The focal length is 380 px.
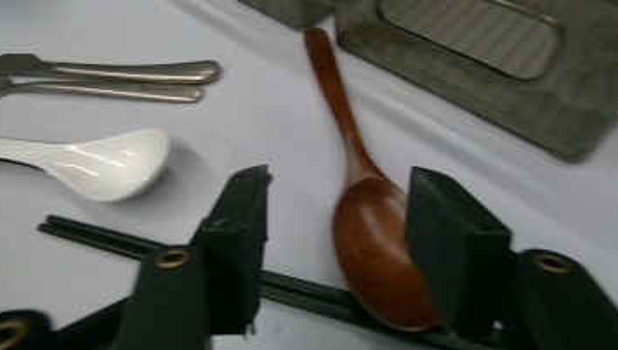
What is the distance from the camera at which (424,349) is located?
0.450 ft

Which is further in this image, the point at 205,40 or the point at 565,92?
the point at 205,40

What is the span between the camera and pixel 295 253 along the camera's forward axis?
6.28 inches

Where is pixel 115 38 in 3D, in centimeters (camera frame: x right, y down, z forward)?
(-13.5, -9.5, 25.6)

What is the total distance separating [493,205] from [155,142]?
0.15 m

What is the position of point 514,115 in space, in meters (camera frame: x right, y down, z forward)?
(0.096, -0.028, 0.177)

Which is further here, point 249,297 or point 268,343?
point 268,343

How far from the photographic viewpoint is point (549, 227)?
0.516 ft

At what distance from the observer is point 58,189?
0.19 m

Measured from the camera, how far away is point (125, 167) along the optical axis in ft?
0.56

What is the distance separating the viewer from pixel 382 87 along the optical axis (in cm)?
21.0

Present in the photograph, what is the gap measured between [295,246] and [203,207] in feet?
0.16

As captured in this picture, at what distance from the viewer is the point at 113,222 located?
0.18 m

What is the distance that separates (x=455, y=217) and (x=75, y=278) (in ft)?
0.53

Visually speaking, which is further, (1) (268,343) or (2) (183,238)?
(2) (183,238)

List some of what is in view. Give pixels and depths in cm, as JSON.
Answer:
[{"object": "brown wooden spoon", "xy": [375, 245], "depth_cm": 15.5}]

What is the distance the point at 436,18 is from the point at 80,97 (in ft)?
0.68

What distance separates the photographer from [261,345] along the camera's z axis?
0.14 m
